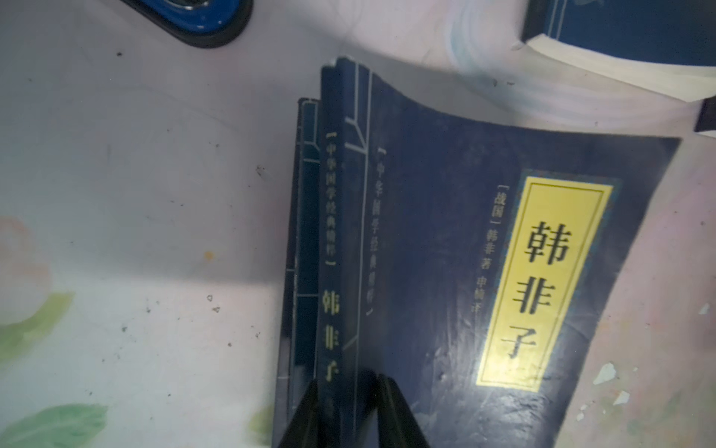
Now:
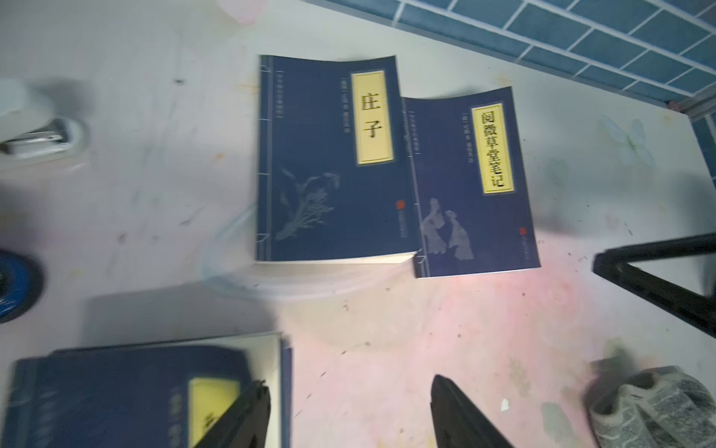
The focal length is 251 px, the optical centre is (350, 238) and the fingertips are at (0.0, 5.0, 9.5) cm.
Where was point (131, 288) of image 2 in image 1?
[361, 38]
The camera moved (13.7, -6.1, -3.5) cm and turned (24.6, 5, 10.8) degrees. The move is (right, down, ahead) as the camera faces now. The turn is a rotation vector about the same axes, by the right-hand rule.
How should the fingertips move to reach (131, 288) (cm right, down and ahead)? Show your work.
In image 1: (361, 38)
Lens distortion: small
Without the rotation = (361, 38) rotated by (-24.6, -5, -10.8) degrees = (317, 178)
Parallax in x = 317 - 131 = 186 px
Pixels from centre = 317 - 350 = -33 px
Depth = (focal length * move right - pixels from centre * move ahead) / parallax = (251 * 13.7 - (-33) * (-3.5)) / 186 = (3438.7 - 115.5) / 186 = 3323.2 / 186 = 17.9 cm
Right of the camera ≈ -15.6 cm
Down from the camera ≈ 3.2 cm
Offset = (right, down, depth) - fingertips = (-15.6, 3.2, 17.9) - (0.0, 5.0, 9.5) = (-15.6, -1.8, 8.4) cm
Would the fingertips close on that exact spot? no
